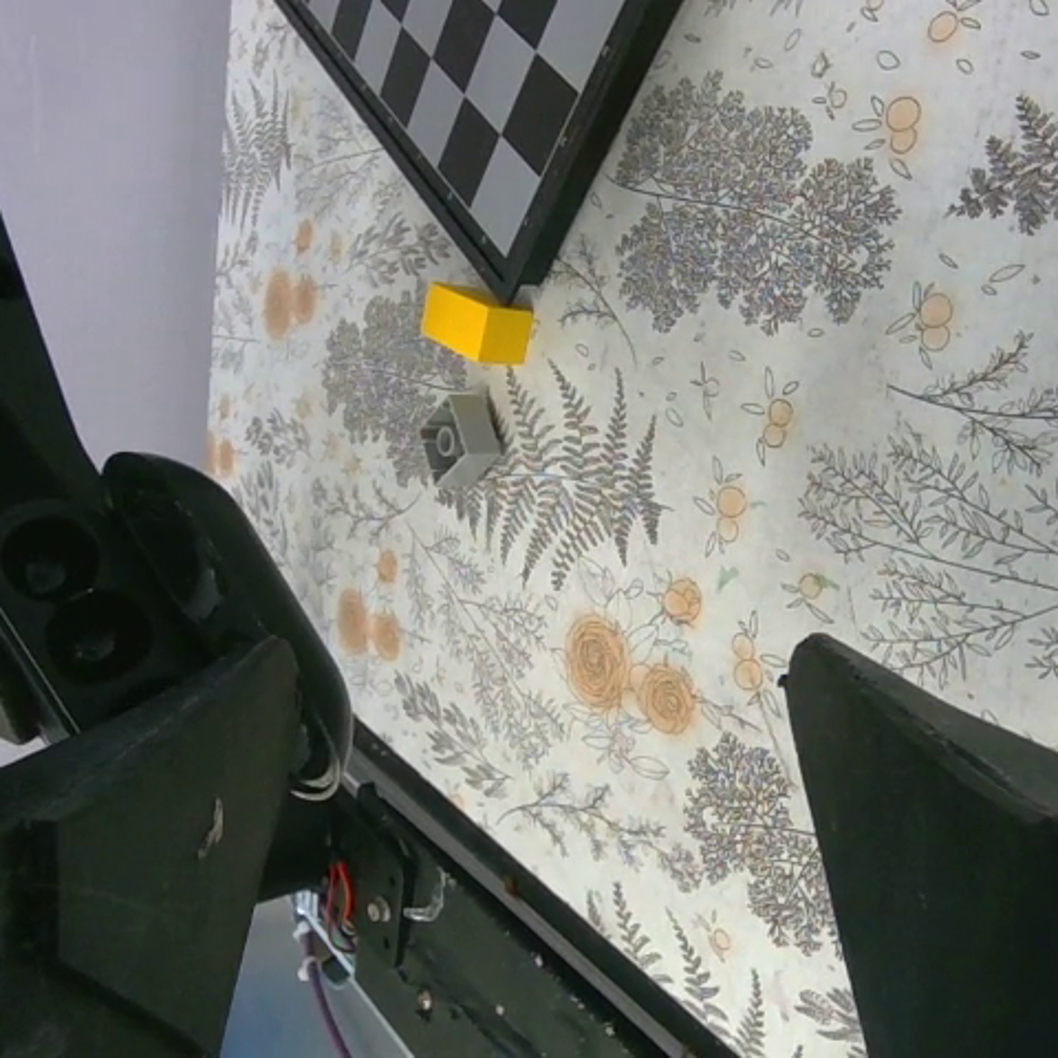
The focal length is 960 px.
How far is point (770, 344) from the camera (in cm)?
32.1
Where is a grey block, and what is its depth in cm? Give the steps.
Location: (459, 428)
Edges: (447, 395), (473, 484)
Size in the image = sqrt((473 - 447)^2 + (484 - 395)^2) = 93 px
Actual size ≈ 4.3 cm
Distance from the camera = focal length * actual size / size in the image = 960 * 4.3 / 93 = 44.4 cm
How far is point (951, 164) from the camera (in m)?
0.269
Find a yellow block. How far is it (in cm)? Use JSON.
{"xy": [479, 329], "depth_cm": 40.9}
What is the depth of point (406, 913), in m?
0.522
